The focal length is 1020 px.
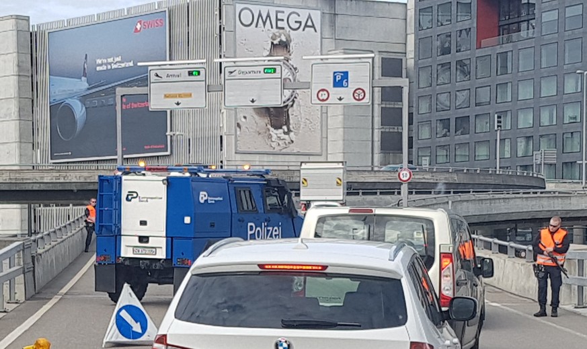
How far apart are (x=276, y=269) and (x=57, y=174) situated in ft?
210

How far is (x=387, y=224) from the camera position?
10805 mm

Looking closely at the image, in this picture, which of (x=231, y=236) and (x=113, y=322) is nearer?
(x=113, y=322)

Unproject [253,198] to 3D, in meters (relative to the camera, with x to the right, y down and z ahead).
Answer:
(-0.76, 0.44, 19.19)

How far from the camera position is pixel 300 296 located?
5156 millimetres

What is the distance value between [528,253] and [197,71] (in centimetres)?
1907

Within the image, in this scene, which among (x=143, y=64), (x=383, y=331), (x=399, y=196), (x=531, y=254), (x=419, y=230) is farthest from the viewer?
(x=399, y=196)

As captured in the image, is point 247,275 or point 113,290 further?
point 113,290

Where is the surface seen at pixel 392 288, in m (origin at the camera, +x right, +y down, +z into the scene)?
(0.49, 0.57, 5.10)

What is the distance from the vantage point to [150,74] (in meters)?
37.7

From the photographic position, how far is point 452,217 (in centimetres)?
1252

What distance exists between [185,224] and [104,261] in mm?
1583

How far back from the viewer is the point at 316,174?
4431 cm

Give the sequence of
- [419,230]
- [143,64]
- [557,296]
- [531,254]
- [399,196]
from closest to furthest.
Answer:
[419,230]
[557,296]
[531,254]
[143,64]
[399,196]

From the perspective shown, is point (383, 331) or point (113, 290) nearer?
point (383, 331)

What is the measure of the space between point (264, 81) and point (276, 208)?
57.0ft

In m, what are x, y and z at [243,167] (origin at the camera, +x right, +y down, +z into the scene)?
(-1.06, -0.15, 21.33)

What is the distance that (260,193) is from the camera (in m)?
19.4

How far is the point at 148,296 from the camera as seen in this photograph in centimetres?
2017

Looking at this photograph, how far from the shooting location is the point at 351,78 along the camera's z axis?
36.3 meters

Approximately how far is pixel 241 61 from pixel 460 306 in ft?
100

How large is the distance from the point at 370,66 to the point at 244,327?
105ft

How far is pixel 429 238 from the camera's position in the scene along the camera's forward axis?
1084 centimetres
